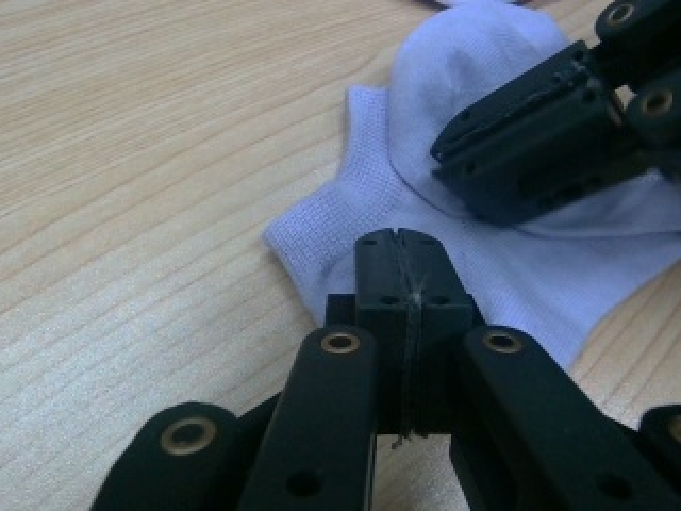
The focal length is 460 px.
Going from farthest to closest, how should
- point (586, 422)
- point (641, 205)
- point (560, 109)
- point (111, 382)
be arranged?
point (641, 205) → point (111, 382) → point (560, 109) → point (586, 422)

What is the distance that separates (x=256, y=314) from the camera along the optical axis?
0.11 metres

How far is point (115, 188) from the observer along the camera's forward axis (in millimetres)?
123

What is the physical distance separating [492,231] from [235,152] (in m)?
0.07

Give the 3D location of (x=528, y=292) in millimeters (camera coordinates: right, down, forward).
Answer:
(41, 8, 98)

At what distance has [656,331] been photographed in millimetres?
113

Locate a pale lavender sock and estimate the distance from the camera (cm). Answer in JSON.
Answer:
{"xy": [494, 256], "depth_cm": 10.1}

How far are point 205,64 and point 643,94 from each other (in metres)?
0.12

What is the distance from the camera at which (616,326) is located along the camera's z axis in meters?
0.11

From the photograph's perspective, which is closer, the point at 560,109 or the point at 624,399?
the point at 560,109

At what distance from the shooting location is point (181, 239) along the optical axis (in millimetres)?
117

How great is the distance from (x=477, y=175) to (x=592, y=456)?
5.6cm

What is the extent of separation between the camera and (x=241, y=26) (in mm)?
158

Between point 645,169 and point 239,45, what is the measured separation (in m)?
0.13

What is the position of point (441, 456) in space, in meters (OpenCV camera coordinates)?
(0.021, 0.042, 0.096)

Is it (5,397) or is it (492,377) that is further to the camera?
(5,397)

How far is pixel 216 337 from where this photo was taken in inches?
4.16

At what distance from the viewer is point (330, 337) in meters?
0.07
